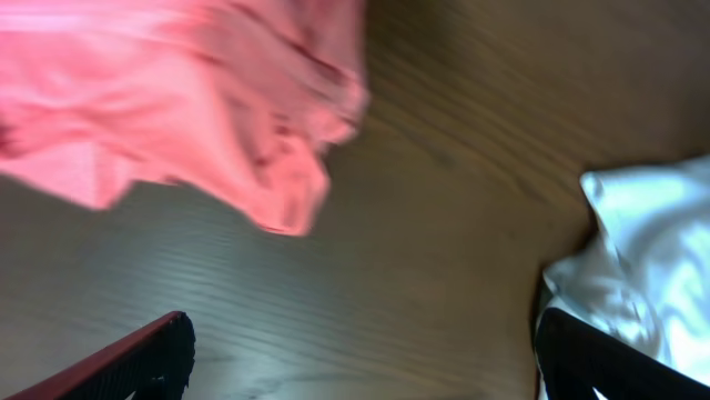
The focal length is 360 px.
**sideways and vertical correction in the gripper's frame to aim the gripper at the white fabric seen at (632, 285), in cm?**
right by 22.8, down by 12.0

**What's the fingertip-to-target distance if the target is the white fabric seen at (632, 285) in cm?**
30.6

